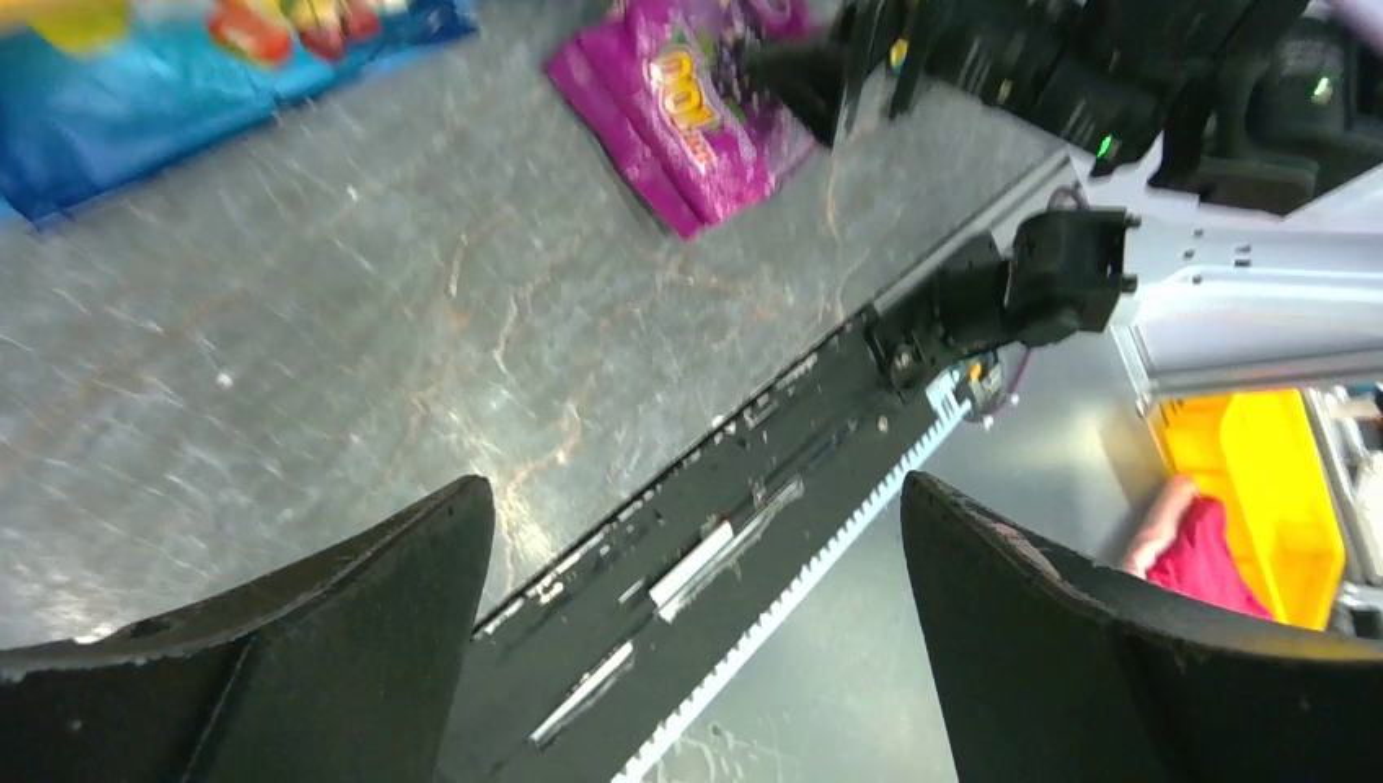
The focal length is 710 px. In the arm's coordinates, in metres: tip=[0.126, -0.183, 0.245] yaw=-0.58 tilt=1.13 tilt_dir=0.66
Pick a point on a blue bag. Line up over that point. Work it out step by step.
Blue bag: at (113, 110)
Where the gripper would land: (424, 490)
Gap right in the image ≈ -0.128 m
Gap up in the image ≈ 0.139 m
Image right, in the arm's axes = (cos(yaw), sin(yaw)) = (cos(-0.58), sin(-0.58)) = (0.836, -0.548)
Image up, in the arm's axes = (-sin(yaw), cos(yaw)) = (0.548, 0.836)
Move = gap right * image right + gap up * image up = -0.128 * (0.836, -0.548) + 0.139 * (0.548, 0.836) = (-0.031, 0.186) m
Goal = tip + move = (0.126, -0.183) + (-0.031, 0.186) = (0.095, 0.003) m
Distance to move = sqrt((-0.031)^2 + 0.186^2) = 0.189 m
Lined up before moving (within 0.02 m)? 0.189 >= 0.02, so no
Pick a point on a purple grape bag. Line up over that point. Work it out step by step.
Purple grape bag: at (703, 139)
Where the gripper would land: (424, 490)
Gap right in the image ≈ 0.131 m
Gap up in the image ≈ 0.199 m
Image right, in the arm's axes = (cos(yaw), sin(yaw)) = (cos(-0.58), sin(-0.58)) = (0.836, -0.548)
Image up, in the arm's axes = (-sin(yaw), cos(yaw)) = (0.548, 0.836)
Move = gap right * image right + gap up * image up = 0.131 * (0.836, -0.548) + 0.199 * (0.548, 0.836) = (0.219, 0.095) m
Goal = tip + move = (0.126, -0.183) + (0.219, 0.095) = (0.345, -0.088) m
Distance to move = sqrt(0.219^2 + 0.095^2) = 0.239 m
Lined up before moving (within 0.02 m)? 0.239 >= 0.02, so no
